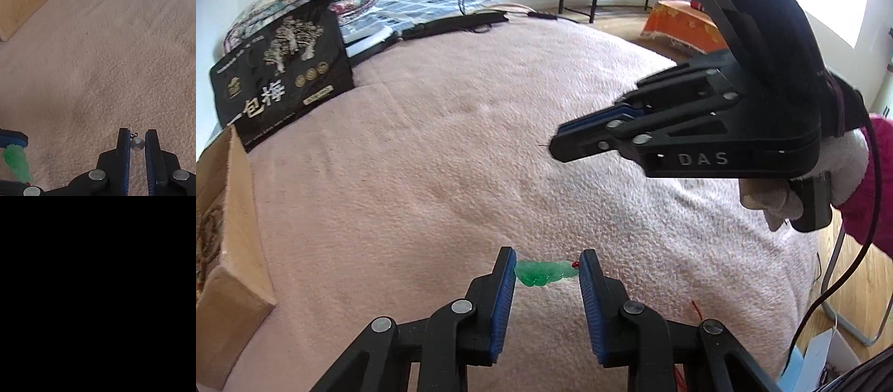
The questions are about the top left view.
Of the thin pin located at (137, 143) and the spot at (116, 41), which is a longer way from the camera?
spot at (116, 41)
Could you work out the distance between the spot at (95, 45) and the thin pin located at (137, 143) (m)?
0.130
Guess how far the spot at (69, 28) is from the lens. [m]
0.253
